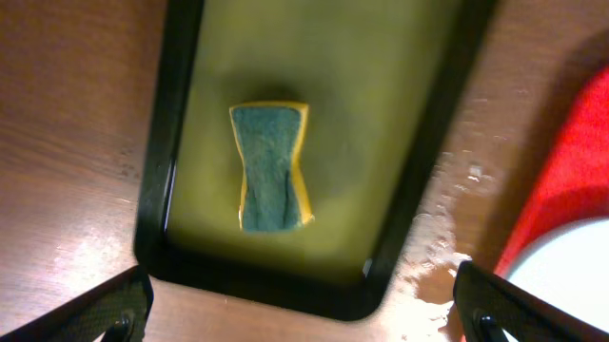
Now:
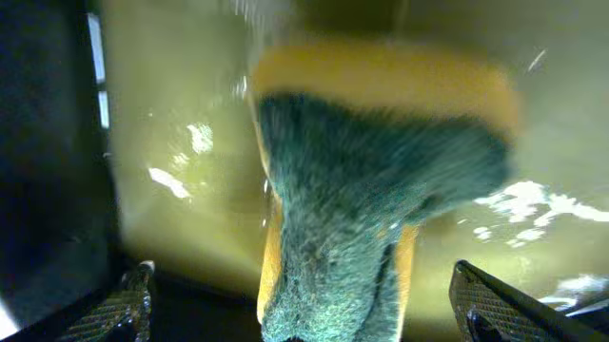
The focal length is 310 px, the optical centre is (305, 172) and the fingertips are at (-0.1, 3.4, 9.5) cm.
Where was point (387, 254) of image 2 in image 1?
[287, 173]
